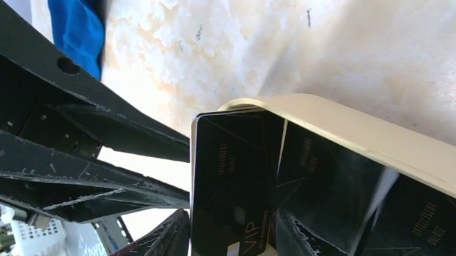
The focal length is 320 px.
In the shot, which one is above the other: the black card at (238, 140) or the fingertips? the black card at (238, 140)
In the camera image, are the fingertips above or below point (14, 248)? above
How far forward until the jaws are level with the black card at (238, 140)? 0.019 metres
